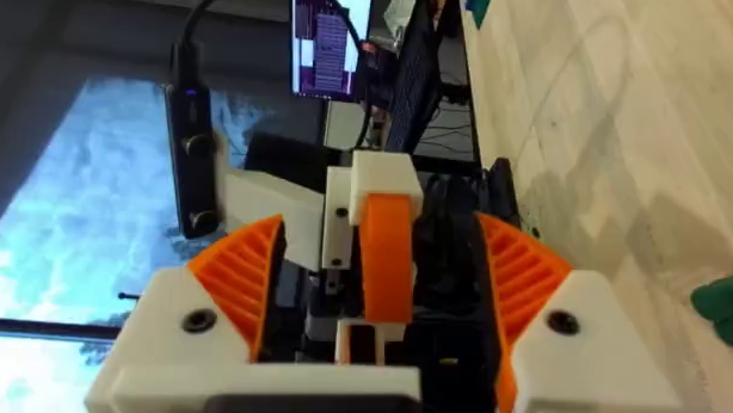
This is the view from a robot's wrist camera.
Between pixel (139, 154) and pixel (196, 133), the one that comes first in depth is pixel (196, 133).
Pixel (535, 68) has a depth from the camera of 43.5 centimeters.
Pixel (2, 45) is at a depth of 247.6 centimeters.
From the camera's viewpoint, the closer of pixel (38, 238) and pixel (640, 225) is pixel (640, 225).
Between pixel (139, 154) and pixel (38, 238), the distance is 61.8 centimeters.
